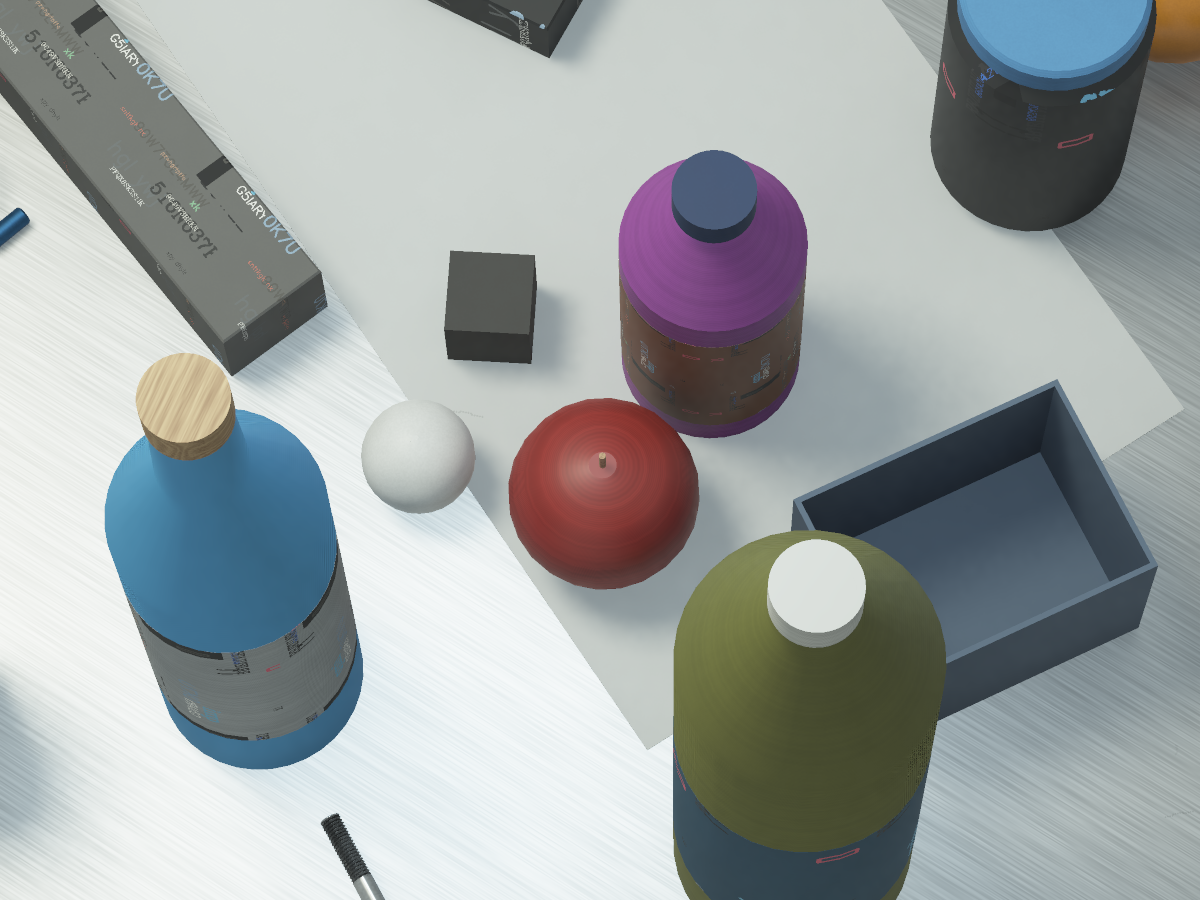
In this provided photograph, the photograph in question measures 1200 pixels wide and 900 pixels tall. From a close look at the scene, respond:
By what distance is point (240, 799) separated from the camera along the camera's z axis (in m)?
1.746

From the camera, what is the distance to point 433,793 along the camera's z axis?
1.746m

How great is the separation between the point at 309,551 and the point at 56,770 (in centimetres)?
22.1

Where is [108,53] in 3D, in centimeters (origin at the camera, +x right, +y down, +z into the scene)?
(-18.8, -15.2, 180.5)

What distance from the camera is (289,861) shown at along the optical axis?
1.738 meters

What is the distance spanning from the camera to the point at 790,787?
1.504 m

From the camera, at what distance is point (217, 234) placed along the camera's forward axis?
178.0 centimetres

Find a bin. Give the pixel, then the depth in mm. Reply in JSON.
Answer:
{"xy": [1001, 540], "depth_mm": 1772}

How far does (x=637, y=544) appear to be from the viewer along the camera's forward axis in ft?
5.646

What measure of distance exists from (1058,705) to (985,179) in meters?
0.200

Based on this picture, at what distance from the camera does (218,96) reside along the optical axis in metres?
1.840

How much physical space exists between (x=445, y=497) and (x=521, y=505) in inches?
1.50

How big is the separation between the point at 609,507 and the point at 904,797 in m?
0.201

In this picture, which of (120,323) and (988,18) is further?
(120,323)

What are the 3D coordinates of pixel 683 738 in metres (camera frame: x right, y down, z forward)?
(0.027, 0.095, 1.547)

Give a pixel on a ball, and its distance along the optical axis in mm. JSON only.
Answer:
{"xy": [418, 456], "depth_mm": 1745}

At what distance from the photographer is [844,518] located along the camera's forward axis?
174.5 centimetres
